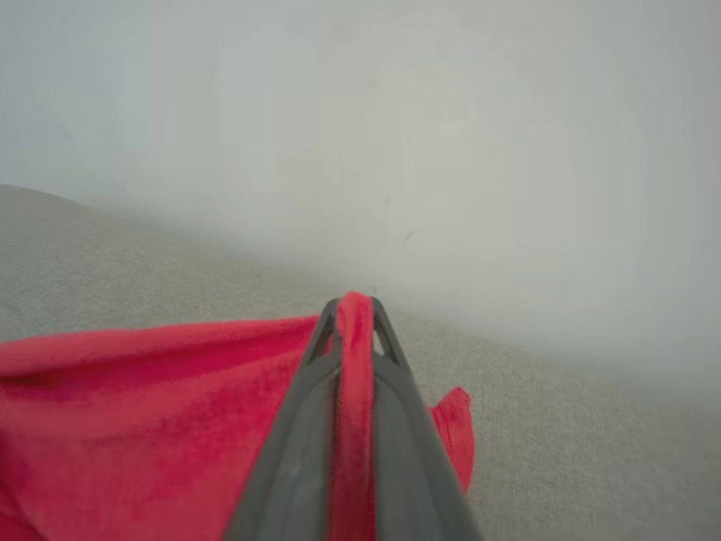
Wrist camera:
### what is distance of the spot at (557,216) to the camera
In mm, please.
363 mm

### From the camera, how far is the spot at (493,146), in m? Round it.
0.36 m

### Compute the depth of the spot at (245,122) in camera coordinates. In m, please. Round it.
0.45 m

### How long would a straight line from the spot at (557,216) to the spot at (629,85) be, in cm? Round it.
12 cm

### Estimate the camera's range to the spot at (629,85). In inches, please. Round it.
12 in

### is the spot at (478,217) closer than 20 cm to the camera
No

